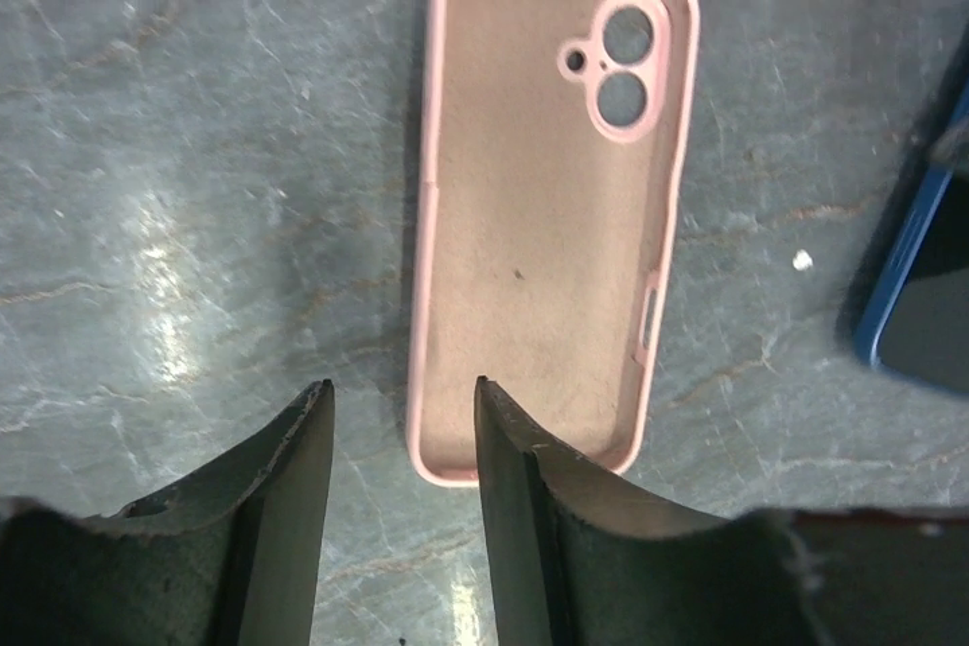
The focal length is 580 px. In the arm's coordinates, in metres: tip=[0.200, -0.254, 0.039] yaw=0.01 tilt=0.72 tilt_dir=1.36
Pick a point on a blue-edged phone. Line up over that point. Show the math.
Blue-edged phone: at (915, 329)
Where the gripper would land: (386, 368)
Offset right in the picture ≈ 0.186 m
Offset up in the picture ≈ 0.007 m
Picture right, in the arm's axes = (cos(yaw), sin(yaw)) = (cos(0.01), sin(0.01)) = (1.000, 0.010)
Picture up, in the arm's axes = (-sin(yaw), cos(yaw)) = (-0.010, 1.000)
Move = offset right × picture right + offset up × picture up = 0.186 × (1.000, 0.010) + 0.007 × (-0.010, 1.000) = (0.186, 0.009) m
New position = tip + move = (0.200, -0.254) + (0.186, 0.009) = (0.386, -0.245) m
Distance to move = √(0.186² + 0.009²) = 0.186 m
Lined up to begin with (within 0.02 m)? 0.186 ≥ 0.02, so no
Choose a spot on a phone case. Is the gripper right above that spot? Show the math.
Phone case: at (551, 175)
Where the gripper would land: (386, 368)
Offset right in the picture ≈ 0.050 m
Offset up in the picture ≈ 0.058 m
Picture right, in the arm's axes = (cos(yaw), sin(yaw)) = (cos(0.01), sin(0.01)) = (1.000, 0.010)
Picture up, in the arm's axes = (-sin(yaw), cos(yaw)) = (-0.010, 1.000)
Move = offset right × picture right + offset up × picture up = 0.050 × (1.000, 0.010) + 0.058 × (-0.010, 1.000) = (0.049, 0.059) m
New position = tip + move = (0.200, -0.254) + (0.049, 0.059) = (0.249, -0.195) m
Distance to move = √(0.049² + 0.059²) = 0.077 m
Lined up (within 0.02 m)? 0.077 ≥ 0.02, so no
